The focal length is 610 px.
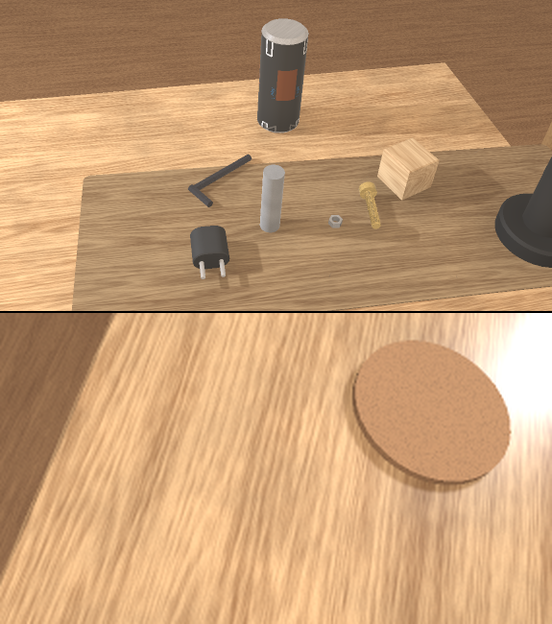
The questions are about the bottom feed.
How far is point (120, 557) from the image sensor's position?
250mm

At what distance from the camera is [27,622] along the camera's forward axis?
22.6cm

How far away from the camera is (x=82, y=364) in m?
1.385

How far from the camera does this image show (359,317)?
35.6 centimetres

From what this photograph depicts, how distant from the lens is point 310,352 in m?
0.334

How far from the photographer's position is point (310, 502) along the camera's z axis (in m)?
0.289

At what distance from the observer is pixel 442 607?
28.1 centimetres
